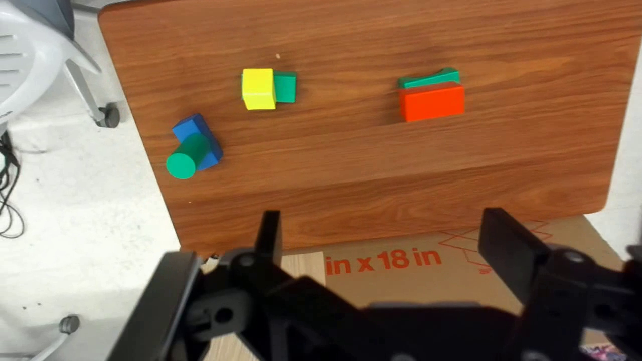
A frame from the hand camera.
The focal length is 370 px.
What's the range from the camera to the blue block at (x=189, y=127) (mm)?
416
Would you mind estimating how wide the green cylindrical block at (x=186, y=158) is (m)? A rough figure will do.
0.03
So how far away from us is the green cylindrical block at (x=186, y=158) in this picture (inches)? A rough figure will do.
14
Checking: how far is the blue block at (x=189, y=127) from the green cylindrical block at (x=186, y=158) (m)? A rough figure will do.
0.06
